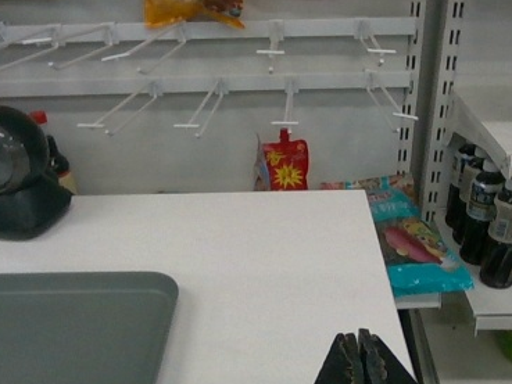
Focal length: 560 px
[request] Let me know the depth of the spot at pixel (487, 345). In cm, please. Return JSON.
[reply] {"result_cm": 115.6}
[request] Check whether the spot at pixel (290, 311) lies at a greater depth than the spot at pixel (330, 156). Return JSON.
[reply] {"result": false}
[request] What distance is the spot at pixel (72, 250) from the camera at? In cm, please. Return JSON.
[reply] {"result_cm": 59.9}
[request] What is the true 3D distance from the spot at pixel (416, 291) to the spot at pixel (487, 345)? In cm, please. Return JSON.
[reply] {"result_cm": 42.4}
[request] How far does the camera sit from the spot at pixel (501, 156)? In cm, please. Return JSON.
[reply] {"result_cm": 80.4}
[request] closest to cam between the spot at pixel (416, 291) and the spot at pixel (133, 20)? Return JSON.
[reply] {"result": "spot at pixel (416, 291)"}
